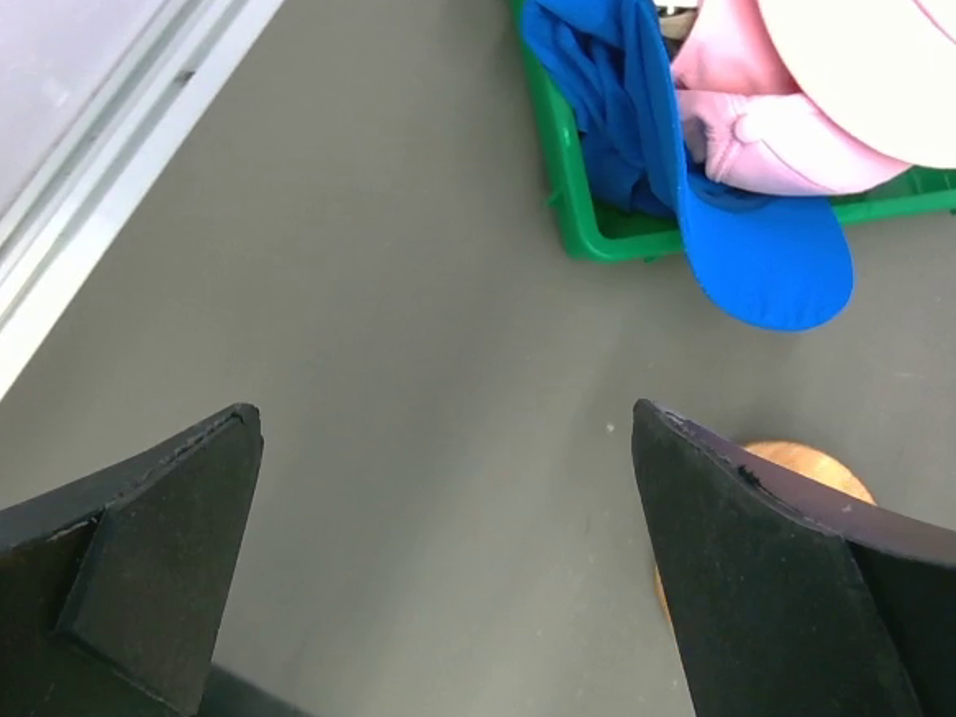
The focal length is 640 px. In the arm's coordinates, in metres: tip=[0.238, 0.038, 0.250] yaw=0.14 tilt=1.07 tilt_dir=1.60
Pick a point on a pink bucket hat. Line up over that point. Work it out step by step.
Pink bucket hat: pixel (761, 137)
Where the gripper would land: (368, 441)
Error right in the picture ≈ 0.184 m
Error up in the picture ≈ 0.149 m
Picture right, in the arm's axes = (cos(yaw), sin(yaw)) = (cos(0.14), sin(0.14)) = (0.990, 0.140)
Picture up, in the arm's axes = (-sin(yaw), cos(yaw)) = (-0.140, 0.990)
Move = error right * picture right + error up * picture up = 0.184 * (0.990, 0.140) + 0.149 * (-0.140, 0.990) = (0.161, 0.173) m
Target = tip + move = (0.238, 0.038) + (0.161, 0.173) = (0.399, 0.211) m
Distance to move = sqrt(0.161^2 + 0.173^2) = 0.236 m
Already lined up (within 0.02 m)? 0.236 >= 0.02, so no
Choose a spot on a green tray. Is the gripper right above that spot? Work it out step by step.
Green tray: pixel (655, 238)
Where the gripper would land: (368, 441)
Error right in the picture ≈ 0.153 m
Error up in the picture ≈ 0.112 m
Picture right, in the arm's axes = (cos(yaw), sin(yaw)) = (cos(0.14), sin(0.14)) = (0.990, 0.140)
Picture up, in the arm's axes = (-sin(yaw), cos(yaw)) = (-0.140, 0.990)
Move = error right * picture right + error up * picture up = 0.153 * (0.990, 0.140) + 0.112 * (-0.140, 0.990) = (0.136, 0.132) m
Target = tip + move = (0.238, 0.038) + (0.136, 0.132) = (0.374, 0.170) m
Distance to move = sqrt(0.136^2 + 0.132^2) = 0.190 m
Lined up (within 0.02 m)? 0.190 >= 0.02, so no
